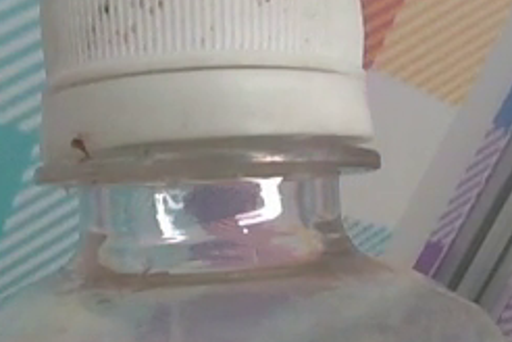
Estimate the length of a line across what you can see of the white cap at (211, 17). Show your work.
True size ≈ 3.2 cm
Edges: (42, 30), (359, 7)
Apparent size = √((359 - 42)² + (30 - 7)²) = 318 px
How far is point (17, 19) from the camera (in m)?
0.339
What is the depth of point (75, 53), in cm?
7.7
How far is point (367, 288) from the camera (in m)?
0.079
